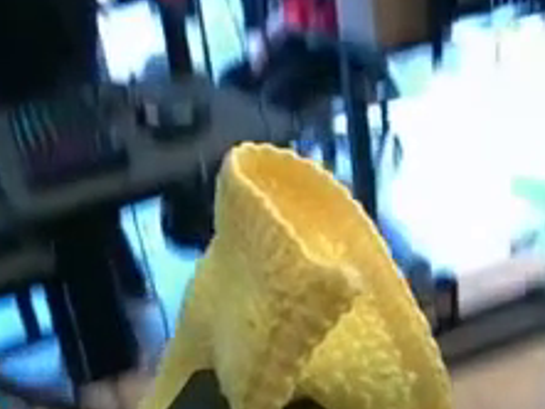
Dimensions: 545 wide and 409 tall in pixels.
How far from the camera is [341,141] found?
8.943 ft

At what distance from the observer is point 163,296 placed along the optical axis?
4.098 ft

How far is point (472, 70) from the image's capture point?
339.3cm

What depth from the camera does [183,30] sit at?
144.1 centimetres

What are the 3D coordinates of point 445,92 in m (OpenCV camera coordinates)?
(0.681, -0.446, 3.418)

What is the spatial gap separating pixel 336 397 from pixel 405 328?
14 mm

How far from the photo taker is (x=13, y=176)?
3.984ft

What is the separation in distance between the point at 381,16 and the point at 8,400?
2048mm

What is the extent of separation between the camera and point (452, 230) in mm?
2750

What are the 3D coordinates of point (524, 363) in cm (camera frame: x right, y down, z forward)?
(26.3, 17.0, 88.0)

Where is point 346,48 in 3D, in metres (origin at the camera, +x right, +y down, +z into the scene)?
(0.225, -0.498, 2.685)

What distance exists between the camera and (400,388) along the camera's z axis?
0.333 ft

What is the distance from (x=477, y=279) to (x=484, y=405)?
22.6 centimetres

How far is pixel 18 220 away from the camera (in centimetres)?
113.4

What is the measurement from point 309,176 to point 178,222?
2.879 ft

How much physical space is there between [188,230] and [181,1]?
0.578 meters

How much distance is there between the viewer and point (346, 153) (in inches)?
104.75
